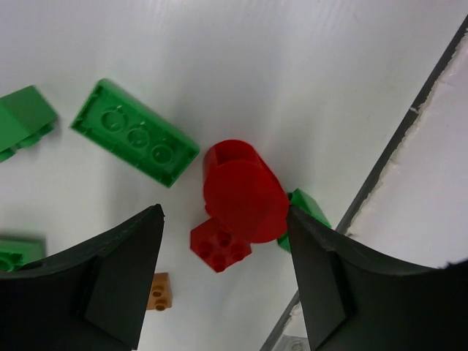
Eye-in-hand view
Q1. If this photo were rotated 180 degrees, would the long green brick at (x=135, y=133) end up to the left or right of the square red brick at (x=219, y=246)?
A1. right

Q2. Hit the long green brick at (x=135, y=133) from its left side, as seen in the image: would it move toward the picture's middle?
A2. yes

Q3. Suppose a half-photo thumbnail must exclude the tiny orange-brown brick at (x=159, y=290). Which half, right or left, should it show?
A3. right

